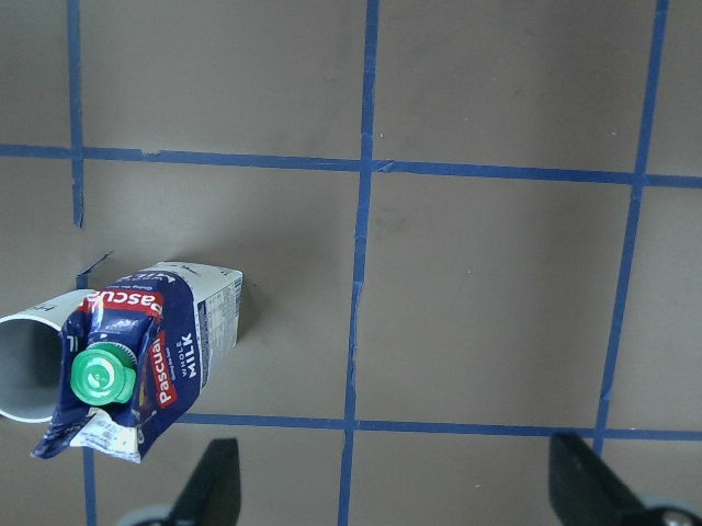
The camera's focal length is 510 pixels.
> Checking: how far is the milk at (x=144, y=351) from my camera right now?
Roughly 27.3cm
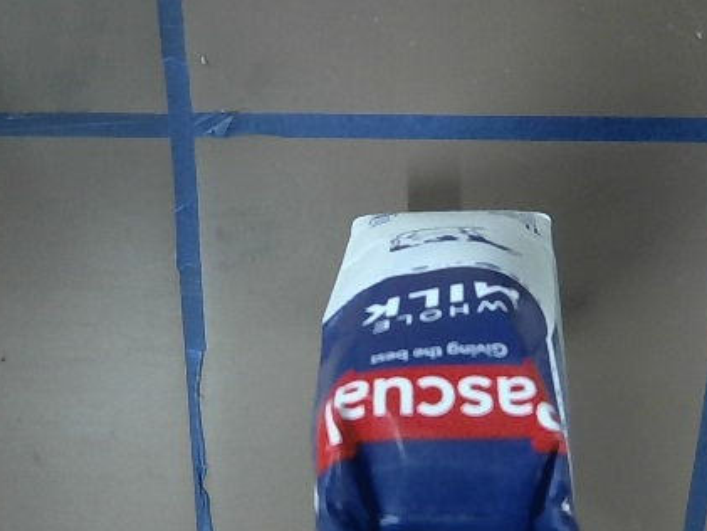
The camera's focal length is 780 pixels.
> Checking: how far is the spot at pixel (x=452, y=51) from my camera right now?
Roughly 31.5cm
